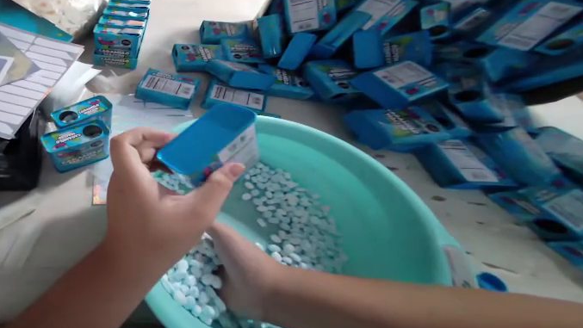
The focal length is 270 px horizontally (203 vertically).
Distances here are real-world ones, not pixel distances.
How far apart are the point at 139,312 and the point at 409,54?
664 mm

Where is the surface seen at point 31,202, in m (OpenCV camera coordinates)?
(-0.284, 0.082, 0.260)

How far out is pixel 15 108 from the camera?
23.3 cm

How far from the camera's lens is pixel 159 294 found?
244 millimetres

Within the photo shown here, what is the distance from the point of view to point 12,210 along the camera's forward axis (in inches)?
9.41

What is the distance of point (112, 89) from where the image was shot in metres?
0.40

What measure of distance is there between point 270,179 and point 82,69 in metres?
0.36

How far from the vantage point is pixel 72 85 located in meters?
0.30

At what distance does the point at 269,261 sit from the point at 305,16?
563 millimetres

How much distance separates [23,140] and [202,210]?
254 millimetres

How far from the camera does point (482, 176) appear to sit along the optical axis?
0.61 meters

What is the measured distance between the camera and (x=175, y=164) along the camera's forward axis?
193mm

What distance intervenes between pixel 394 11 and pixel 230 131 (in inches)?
22.27

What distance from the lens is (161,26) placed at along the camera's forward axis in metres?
0.55

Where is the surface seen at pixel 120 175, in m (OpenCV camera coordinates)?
(-0.102, 0.016, 0.171)

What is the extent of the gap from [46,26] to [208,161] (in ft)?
1.41

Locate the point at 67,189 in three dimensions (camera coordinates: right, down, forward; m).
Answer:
(-0.255, 0.061, 0.293)

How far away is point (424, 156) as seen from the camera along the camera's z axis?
618mm
